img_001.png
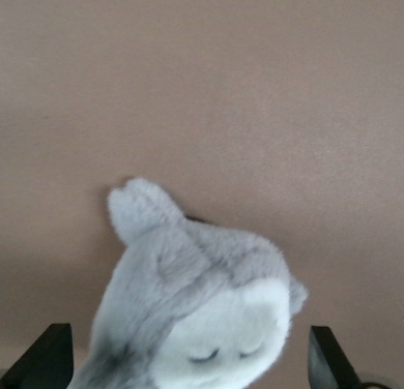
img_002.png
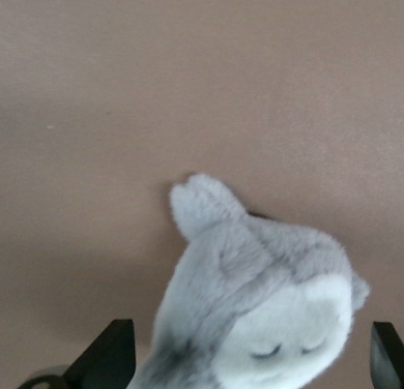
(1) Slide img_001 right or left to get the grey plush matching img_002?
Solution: Right
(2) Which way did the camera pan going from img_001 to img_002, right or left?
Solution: Left
